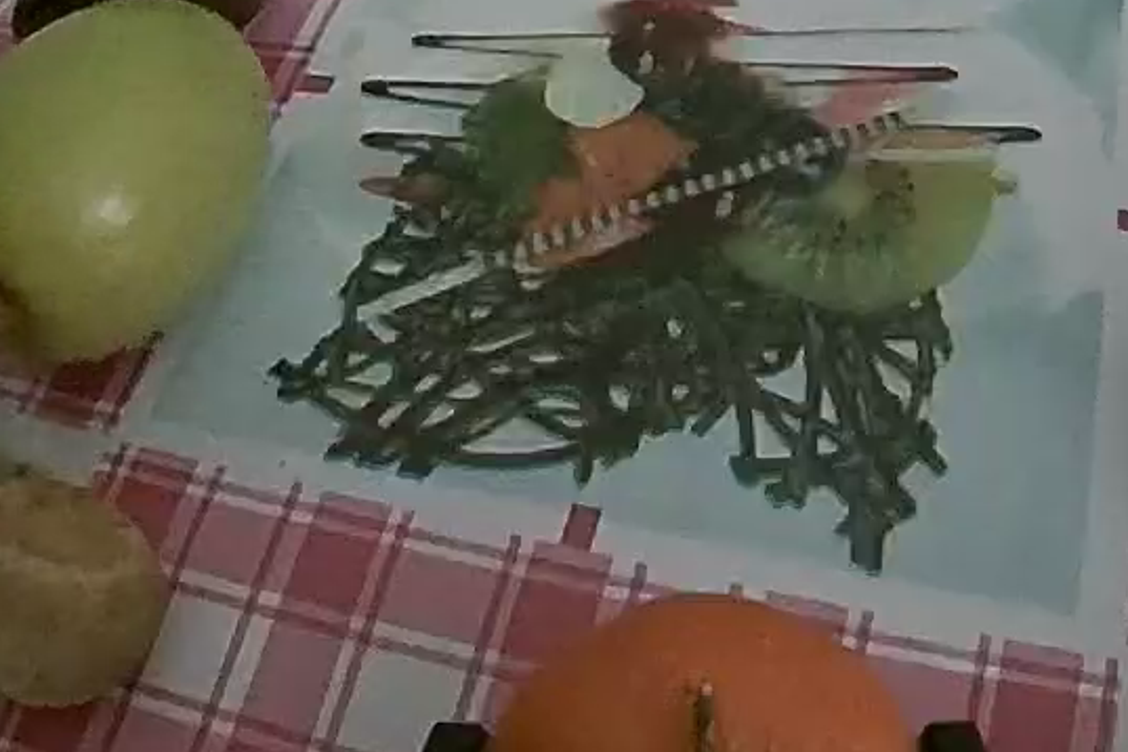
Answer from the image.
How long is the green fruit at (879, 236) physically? 3 cm
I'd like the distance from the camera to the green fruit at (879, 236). 16 cm
